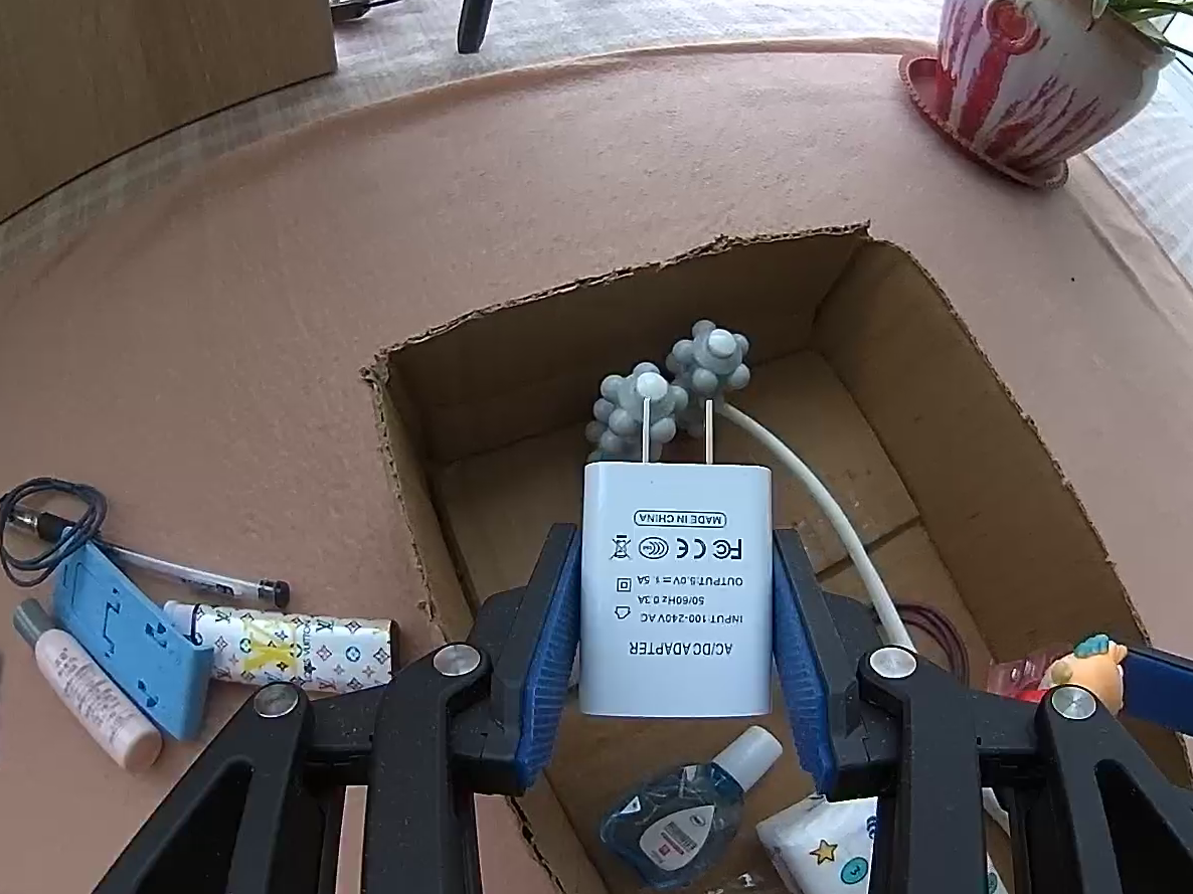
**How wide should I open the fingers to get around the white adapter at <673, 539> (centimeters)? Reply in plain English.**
The white adapter at <673, 539> is approximately 3.3 cm in width.

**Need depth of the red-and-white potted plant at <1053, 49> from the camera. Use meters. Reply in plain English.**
The distance between the lens and the red-and-white potted plant at <1053, 49> is 0.269 m.

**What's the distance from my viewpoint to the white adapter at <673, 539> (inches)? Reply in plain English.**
The estimated depth of the white adapter at <673, 539> from the camera is 4.2 in.

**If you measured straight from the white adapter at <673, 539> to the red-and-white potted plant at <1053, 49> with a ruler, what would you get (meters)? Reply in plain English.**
The white adapter at <673, 539> and the red-and-white potted plant at <1053, 49> are 0.348 m apart.

